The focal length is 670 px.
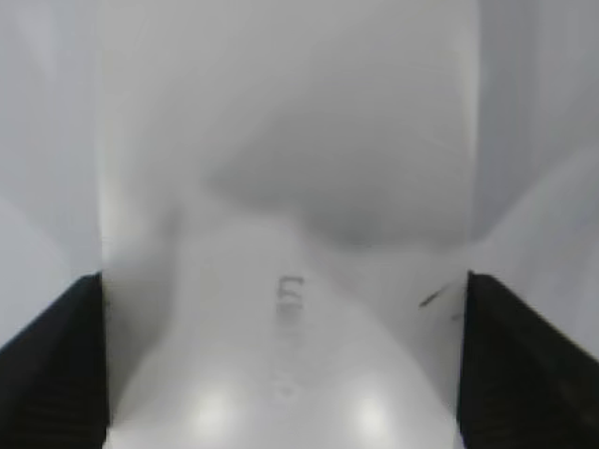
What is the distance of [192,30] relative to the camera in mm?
98

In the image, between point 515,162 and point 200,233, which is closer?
point 200,233

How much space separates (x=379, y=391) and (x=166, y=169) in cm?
5.1

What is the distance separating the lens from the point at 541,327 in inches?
3.86

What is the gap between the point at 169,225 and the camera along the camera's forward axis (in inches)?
4.15

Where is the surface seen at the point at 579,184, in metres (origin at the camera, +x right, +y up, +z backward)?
(0.055, 0.008, -0.133)

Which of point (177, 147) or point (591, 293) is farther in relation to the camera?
point (591, 293)

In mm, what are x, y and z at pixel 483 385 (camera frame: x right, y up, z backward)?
(28, -24, -104)

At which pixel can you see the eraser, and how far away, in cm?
(289, 135), 10.2 cm

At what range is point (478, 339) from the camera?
0.106 meters

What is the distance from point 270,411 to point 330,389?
0.011m

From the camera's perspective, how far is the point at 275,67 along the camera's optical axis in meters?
0.100

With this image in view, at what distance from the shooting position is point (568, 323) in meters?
0.143

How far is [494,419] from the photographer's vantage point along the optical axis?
101 mm

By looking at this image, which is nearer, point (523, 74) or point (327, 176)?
point (327, 176)

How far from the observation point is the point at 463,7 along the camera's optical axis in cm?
9.9
